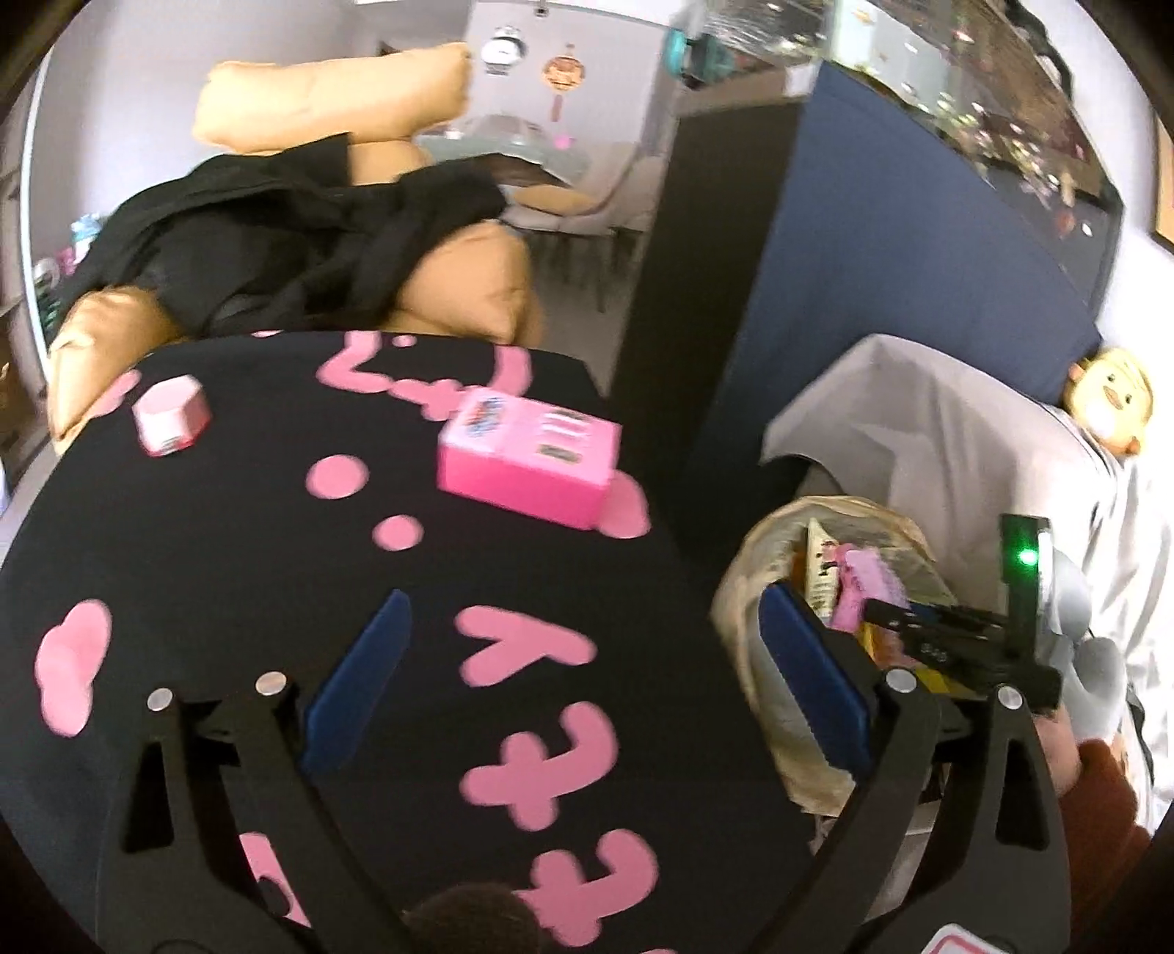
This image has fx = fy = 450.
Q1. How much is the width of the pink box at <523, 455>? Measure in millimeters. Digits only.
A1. 78

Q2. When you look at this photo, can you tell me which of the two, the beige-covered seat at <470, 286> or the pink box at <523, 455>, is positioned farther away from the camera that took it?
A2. beige-covered seat

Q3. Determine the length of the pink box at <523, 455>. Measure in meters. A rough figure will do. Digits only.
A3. 0.11

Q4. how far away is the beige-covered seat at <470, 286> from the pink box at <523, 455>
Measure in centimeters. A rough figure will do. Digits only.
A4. 30

